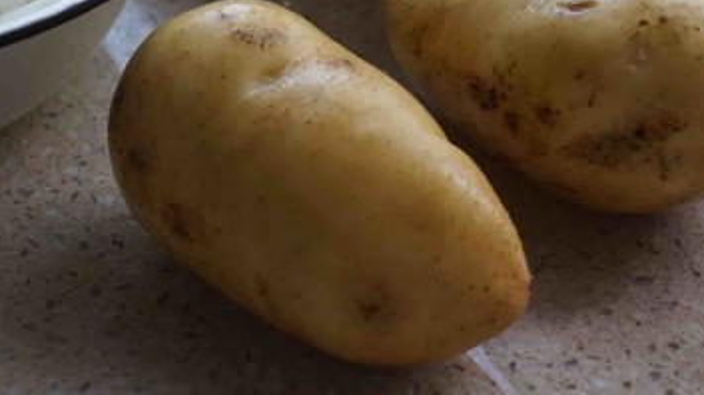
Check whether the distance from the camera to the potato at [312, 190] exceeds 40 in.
no

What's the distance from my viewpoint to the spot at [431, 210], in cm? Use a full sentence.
From the viewpoint of this photo, the spot at [431, 210] is 49.1 cm away.

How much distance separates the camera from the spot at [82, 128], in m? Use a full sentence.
The camera sees the spot at [82, 128] at a depth of 0.588 m.

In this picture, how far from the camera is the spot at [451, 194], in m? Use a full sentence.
From the viewpoint of this photo, the spot at [451, 194] is 0.493 m away.

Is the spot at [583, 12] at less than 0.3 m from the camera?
no

